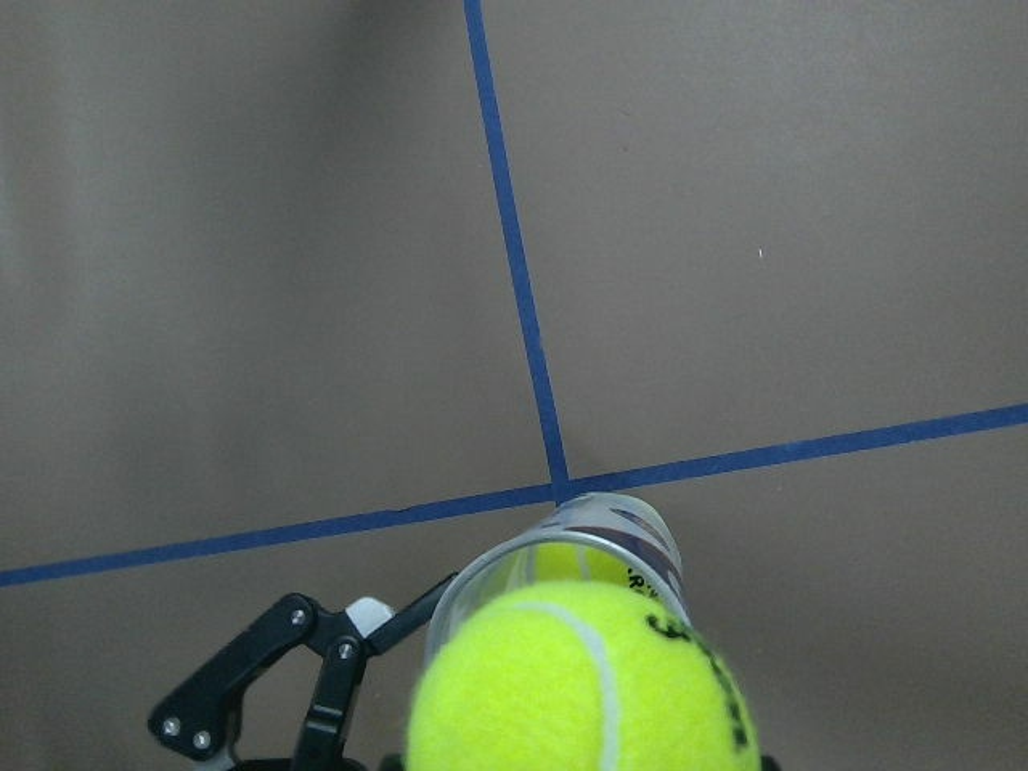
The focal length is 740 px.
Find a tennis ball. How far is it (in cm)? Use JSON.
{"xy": [572, 675], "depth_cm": 13.0}
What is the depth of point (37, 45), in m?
0.516
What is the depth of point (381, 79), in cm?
46.3
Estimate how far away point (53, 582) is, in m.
0.477
